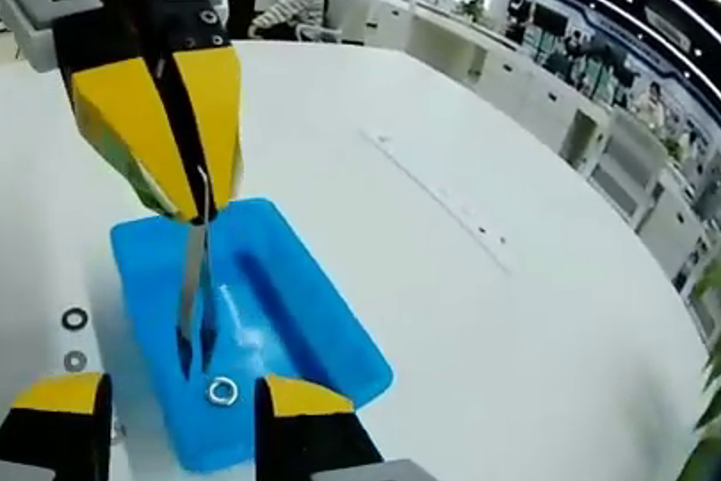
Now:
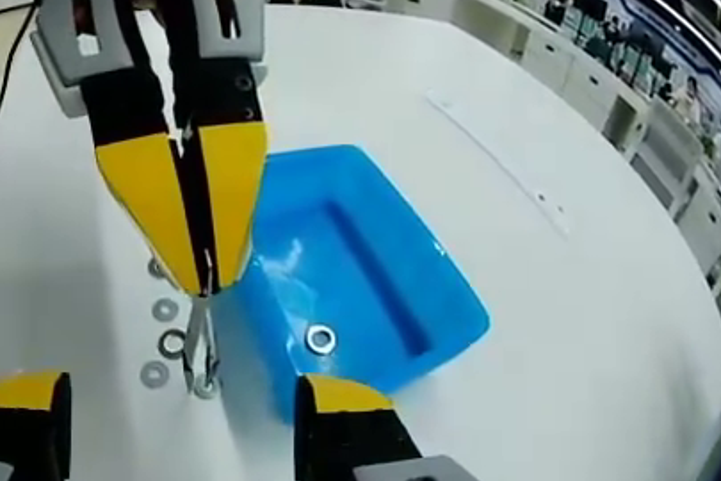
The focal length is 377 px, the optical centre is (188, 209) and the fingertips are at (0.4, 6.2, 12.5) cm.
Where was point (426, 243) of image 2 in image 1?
[331, 299]
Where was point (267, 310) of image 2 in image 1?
[170, 365]
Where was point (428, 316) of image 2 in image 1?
[335, 369]
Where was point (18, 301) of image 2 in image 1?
out of view
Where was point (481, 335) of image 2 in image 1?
[384, 390]
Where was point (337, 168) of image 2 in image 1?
[252, 220]
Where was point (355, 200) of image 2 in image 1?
[267, 253]
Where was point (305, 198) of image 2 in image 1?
[222, 249]
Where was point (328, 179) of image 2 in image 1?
[244, 231]
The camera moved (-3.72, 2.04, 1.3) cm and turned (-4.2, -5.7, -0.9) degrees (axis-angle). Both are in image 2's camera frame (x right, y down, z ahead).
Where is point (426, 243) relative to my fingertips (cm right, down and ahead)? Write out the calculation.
In image 1: (331, 299)
Lens distortion: too large to triangulate
Estimated depth ≈ 19.9 cm
Right of the camera ≈ 14.7 cm
Down from the camera ≈ 2.1 cm
From the fingertips = (right, down, depth) - fingertips = (14.7, 2.1, 19.9) - (0.4, 6.2, 12.5) = (14.3, -4.1, 7.4) cm
Would closing now pinch that exact spot? no
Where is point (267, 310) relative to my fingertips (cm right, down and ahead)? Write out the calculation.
In image 1: (170, 365)
Lens distortion: too large to triangulate
Estimated depth ≈ 17.8 cm
Right of the camera ≈ 3.9 cm
Down from the camera ≈ 5.0 cm
From the fingertips = (right, down, depth) - fingertips = (3.9, 5.0, 17.8) - (0.4, 6.2, 12.5) = (3.5, -1.2, 5.3) cm
Would closing now pinch that exact spot? no
